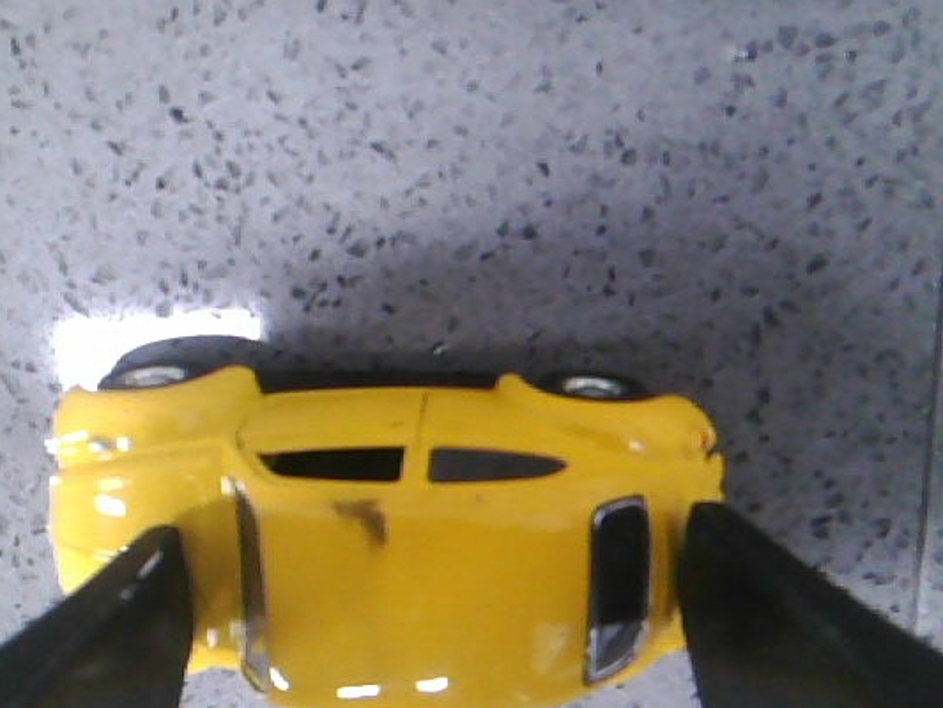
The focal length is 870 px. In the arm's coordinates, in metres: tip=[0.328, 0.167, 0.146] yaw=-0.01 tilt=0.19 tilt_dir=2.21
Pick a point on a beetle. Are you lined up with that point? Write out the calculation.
Beetle: pixel (418, 558)
Going straight down, the gripper lands at: (450, 581)
Offset right in the image ≈ -0.003 m
Offset up in the image ≈ 0.006 m
Image right, in the arm's axes = (cos(yaw), sin(yaw)) = (cos(-0.01), sin(-0.01)) = (1.000, -0.010)
Image up, in the arm's axes = (-sin(yaw), cos(yaw)) = (0.010, 1.000)
Move = offset right * image right + offset up * image up = -0.003 * (1.000, -0.010) + 0.006 * (0.010, 1.000) = (-0.003, 0.006) m
Target = tip + move = (0.328, 0.167) + (-0.003, 0.006) = (0.325, 0.173) m
Length of the move = sqrt((-0.003)^2 + 0.006^2) = 0.007 m
Lined up (within 0.02 m)? 0.007 < 0.02, so yes
